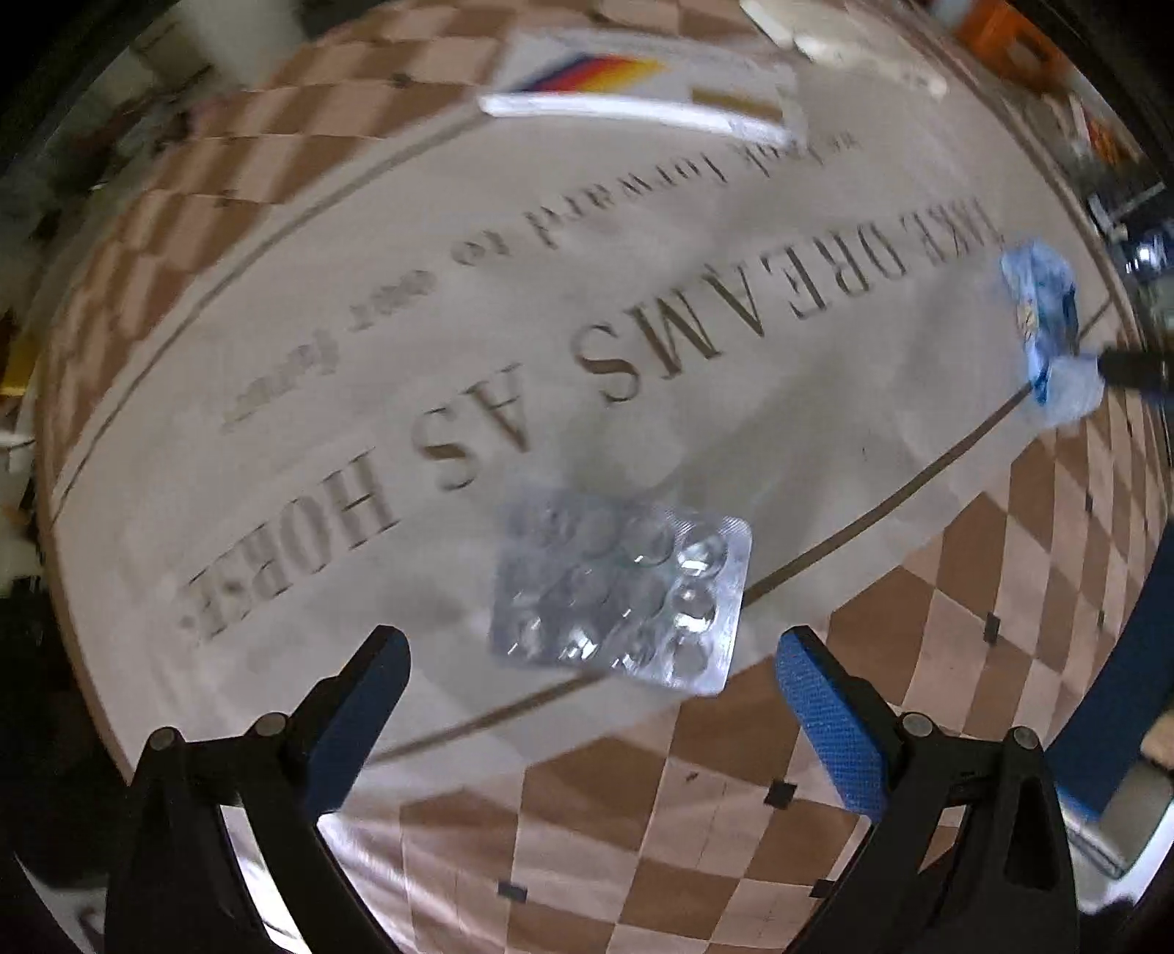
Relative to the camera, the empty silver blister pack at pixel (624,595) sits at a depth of 13 centimetres.
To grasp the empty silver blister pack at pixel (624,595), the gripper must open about 7 centimetres.
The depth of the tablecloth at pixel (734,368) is 13 centimetres.
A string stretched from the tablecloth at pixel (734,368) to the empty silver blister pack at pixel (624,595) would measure 8 centimetres.
